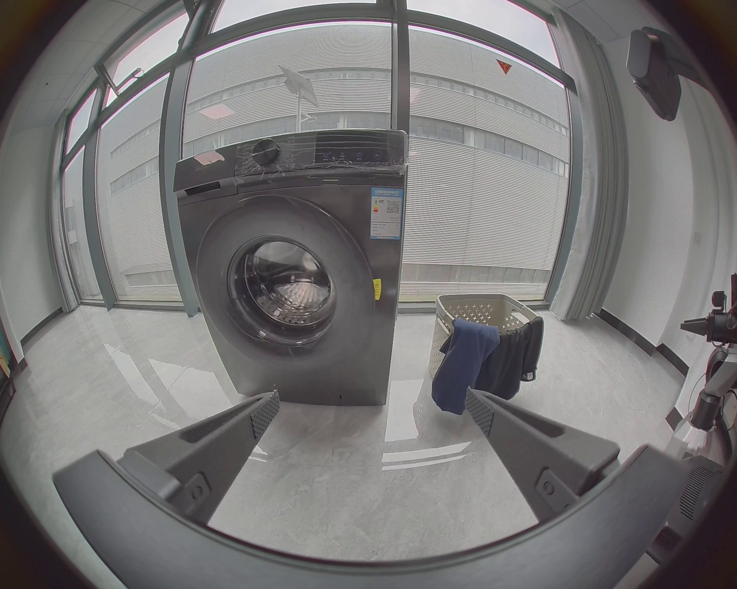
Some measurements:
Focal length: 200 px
1. what is distance of pixel column 388, row 119 to the camera
Give it in mm. Format: JSON
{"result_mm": 865}
2. Pixel column 508, row 280: how much farther than pixel column 248, row 273? Give it in mm. Format: JSON
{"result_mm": 883}
3. Which lies at the greater depth: pixel column 187, row 311 or pixel column 336, row 387? Format: JSON
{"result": "pixel column 187, row 311"}
4. From where this photo was taken, how far away is pixel column 252, row 380? Give it in mm. Format: JSON
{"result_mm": 622}
